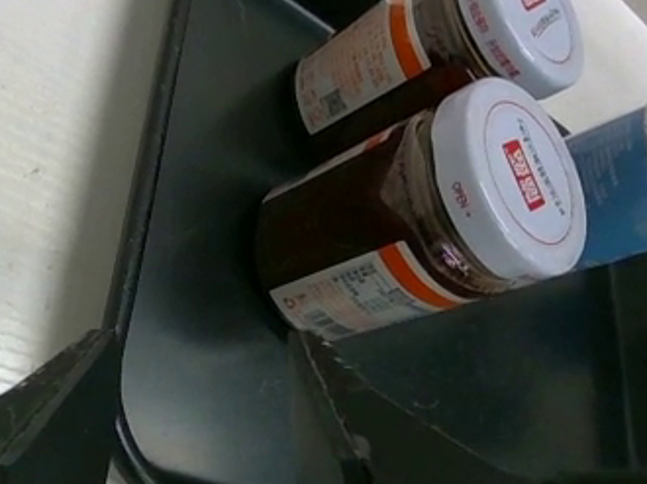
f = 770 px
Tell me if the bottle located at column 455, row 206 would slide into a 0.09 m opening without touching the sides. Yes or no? Yes.
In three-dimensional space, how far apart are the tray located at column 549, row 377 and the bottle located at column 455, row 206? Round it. 21 cm.
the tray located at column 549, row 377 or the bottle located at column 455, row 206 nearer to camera The bottle.
